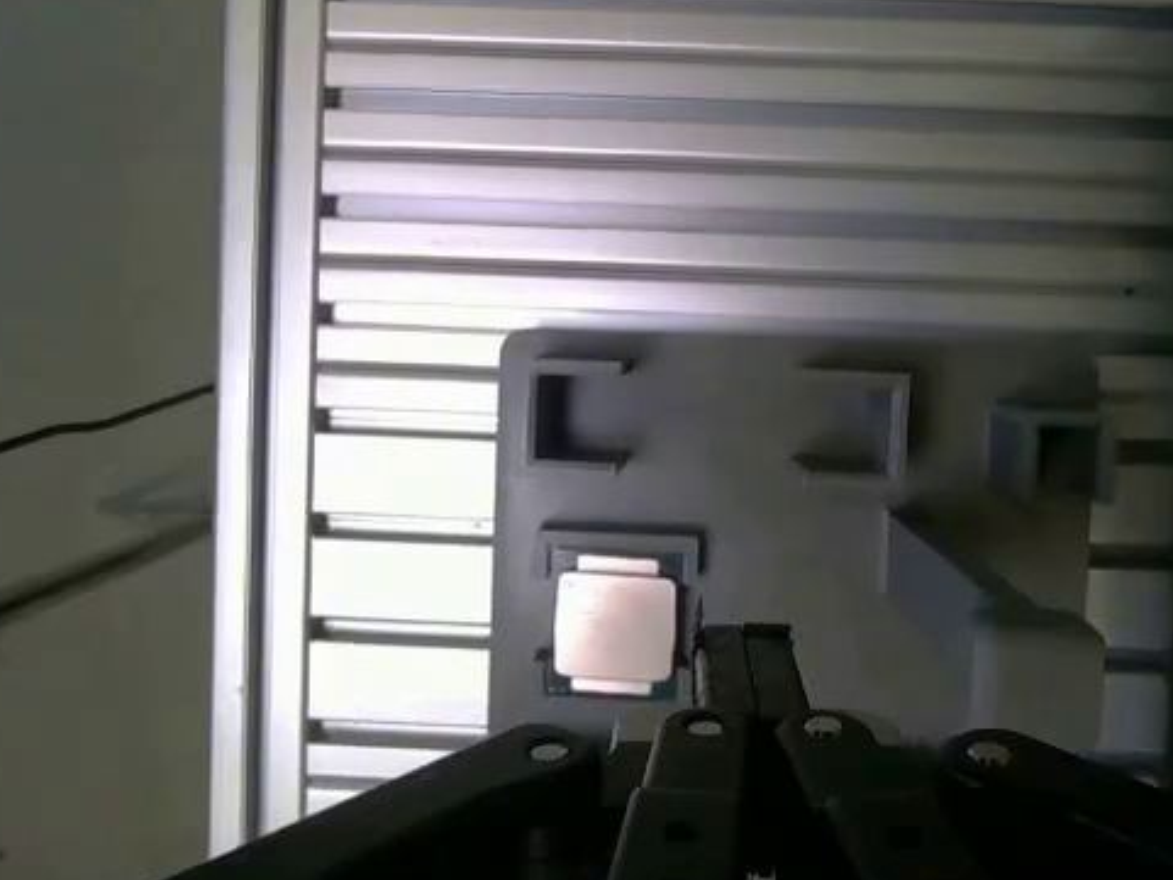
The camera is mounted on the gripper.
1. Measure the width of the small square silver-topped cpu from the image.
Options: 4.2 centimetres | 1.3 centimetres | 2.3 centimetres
4.2 centimetres
